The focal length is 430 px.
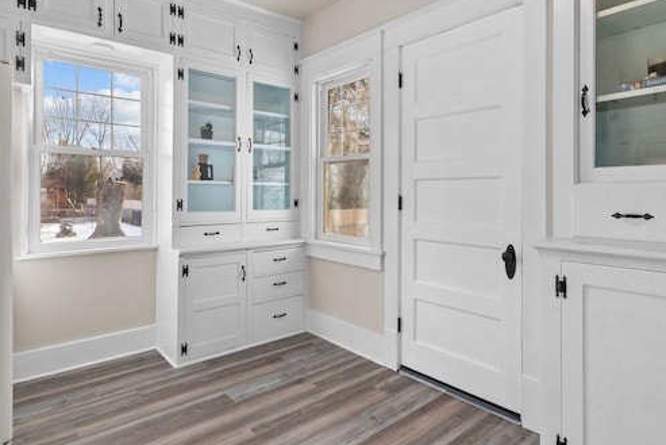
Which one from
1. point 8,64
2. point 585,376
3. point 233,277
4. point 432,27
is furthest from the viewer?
point 233,277

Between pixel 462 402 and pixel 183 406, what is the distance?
65.1 inches

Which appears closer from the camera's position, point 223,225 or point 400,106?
point 400,106

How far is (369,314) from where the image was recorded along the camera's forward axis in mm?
3298

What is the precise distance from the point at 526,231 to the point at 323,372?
5.50 feet

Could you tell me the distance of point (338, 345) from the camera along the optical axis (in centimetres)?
354

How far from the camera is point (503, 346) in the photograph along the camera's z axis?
95.4 inches

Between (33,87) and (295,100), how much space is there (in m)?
1.92

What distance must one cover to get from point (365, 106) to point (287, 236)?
4.41 feet

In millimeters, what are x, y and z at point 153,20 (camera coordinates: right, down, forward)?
(-1283, -1447, 3109)

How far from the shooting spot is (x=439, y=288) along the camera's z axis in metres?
2.77

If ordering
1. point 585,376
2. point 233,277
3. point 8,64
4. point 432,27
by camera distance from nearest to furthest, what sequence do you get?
point 585,376 < point 8,64 < point 432,27 < point 233,277

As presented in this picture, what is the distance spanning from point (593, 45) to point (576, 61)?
8cm

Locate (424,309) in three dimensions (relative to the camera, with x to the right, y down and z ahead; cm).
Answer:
(62, 58, 288)

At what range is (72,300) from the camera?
126 inches

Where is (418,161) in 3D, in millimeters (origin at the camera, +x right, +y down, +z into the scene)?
(578, -411, 2865)

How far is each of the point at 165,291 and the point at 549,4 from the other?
3194 mm

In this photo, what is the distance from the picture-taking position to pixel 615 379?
1.46 m

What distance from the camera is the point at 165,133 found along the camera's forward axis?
3.40 m

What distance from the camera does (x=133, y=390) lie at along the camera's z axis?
2.85m

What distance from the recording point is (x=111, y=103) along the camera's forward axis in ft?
11.1

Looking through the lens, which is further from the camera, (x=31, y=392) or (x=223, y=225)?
(x=223, y=225)

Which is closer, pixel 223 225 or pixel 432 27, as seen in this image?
pixel 432 27
